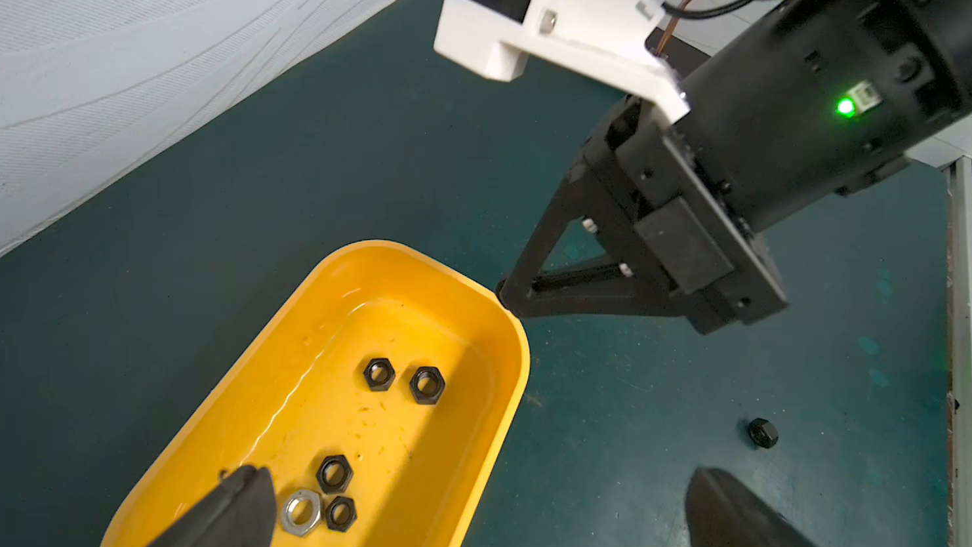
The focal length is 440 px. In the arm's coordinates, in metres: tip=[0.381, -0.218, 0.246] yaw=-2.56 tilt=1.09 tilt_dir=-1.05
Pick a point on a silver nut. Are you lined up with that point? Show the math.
Silver nut: pixel (302, 504)
Spot straight below the gripper: (444, 543)
Offset right in the image ~ -0.091 m
Offset up in the image ~ 0.022 m
Image right, in the arm's axes = (cos(yaw), sin(yaw)) = (cos(-2.56), sin(-2.56)) = (-0.836, -0.549)
Image up, in the arm's axes = (-sin(yaw), cos(yaw)) = (0.549, -0.836)
Move = offset right * image right + offset up * image up = -0.091 * (-0.836, -0.549) + 0.022 * (0.549, -0.836) = (0.088, 0.032) m
New position = tip + move = (0.381, -0.218) + (0.088, 0.032) = (0.469, -0.186) m
Length of the move = sqrt(0.088**2 + 0.032**2) = 0.094 m
Lined up (within 0.02 m)? 0.094 >= 0.02, so no
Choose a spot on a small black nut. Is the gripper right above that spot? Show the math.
Small black nut: pixel (341, 511)
Spot straight below the gripper: (444, 543)
Offset right in the image ~ -0.066 m
Offset up in the image ~ 0.018 m
Image right, in the arm's axes = (cos(yaw), sin(yaw)) = (cos(-2.56), sin(-2.56)) = (-0.836, -0.549)
Image up, in the arm's axes = (-sin(yaw), cos(yaw)) = (0.549, -0.836)
Move = offset right * image right + offset up * image up = -0.066 * (-0.836, -0.549) + 0.018 * (0.549, -0.836) = (0.065, 0.021) m
New position = tip + move = (0.381, -0.218) + (0.065, 0.021) = (0.446, -0.197) m
Length of the move = sqrt(0.065**2 + 0.021**2) = 0.068 m
Lined up (within 0.02 m)? 0.068 >= 0.02, so no
